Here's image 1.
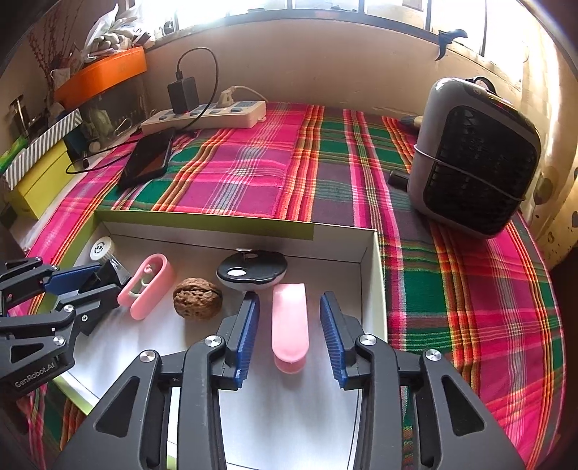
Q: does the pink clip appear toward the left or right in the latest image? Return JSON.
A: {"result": "left"}
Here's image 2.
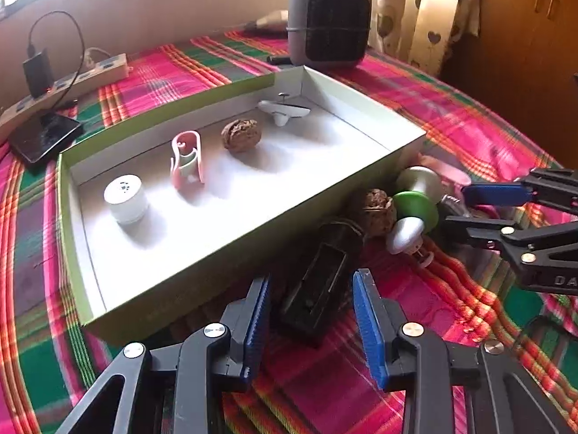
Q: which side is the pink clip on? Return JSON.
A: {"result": "left"}
